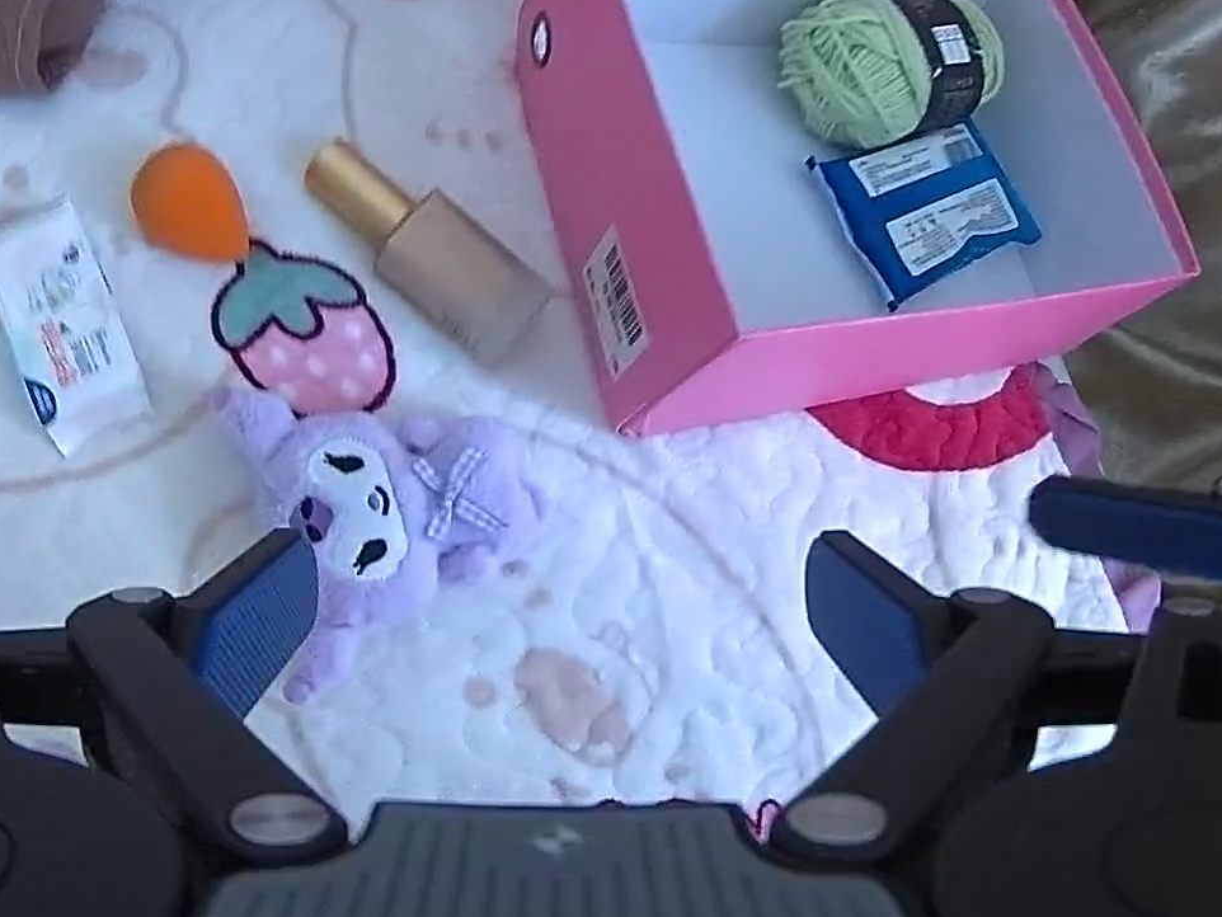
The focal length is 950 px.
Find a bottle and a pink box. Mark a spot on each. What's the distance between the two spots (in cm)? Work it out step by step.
Bottle: at (433, 253), depth ≈ 36.1 cm
Pink box: at (731, 328), depth ≈ 28.4 cm
Gap across the image ≈ 10.3 cm
Depth gap = 36.1 - 28.4 = 7.7 cm
Straight-line distance = √(gap across the image² + depth gap²) = √(10.3² + 7.7²) = 12.9 cm
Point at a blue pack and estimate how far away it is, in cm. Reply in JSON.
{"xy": [927, 207], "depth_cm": 45.9}
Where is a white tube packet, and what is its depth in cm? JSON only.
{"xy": [74, 357], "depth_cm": 30.6}
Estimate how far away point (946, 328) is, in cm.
33.2
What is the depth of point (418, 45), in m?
0.42
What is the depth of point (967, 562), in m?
0.40
